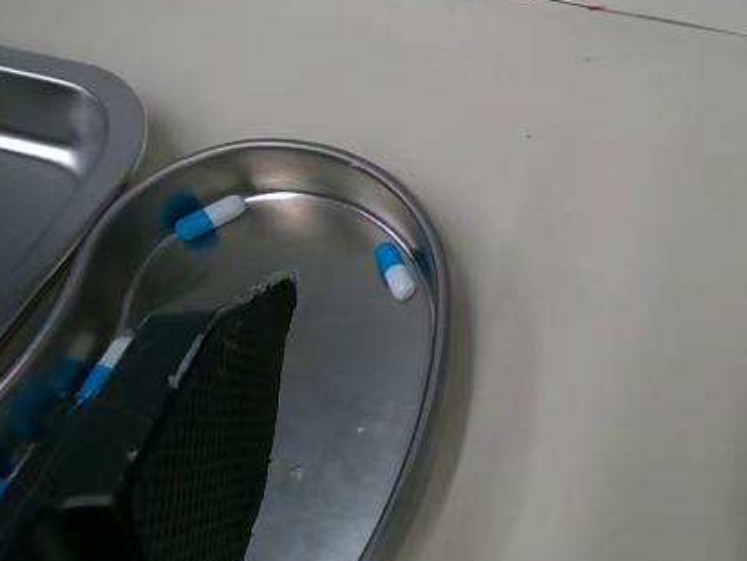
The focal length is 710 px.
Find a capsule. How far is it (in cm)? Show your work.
Location: (226, 209)
Edges: (177, 233), (244, 201)
Size in the image = √((244 − 177)² + (233 − 201)²) = 74 px
Physical size ≈ 2.3 cm
Distance = focal length × physical size ÷ size in the image = 710 × 2.3 ÷ 74 = 22.1 cm
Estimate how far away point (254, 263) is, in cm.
22.4
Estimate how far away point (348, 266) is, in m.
0.22
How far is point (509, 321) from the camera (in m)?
0.21
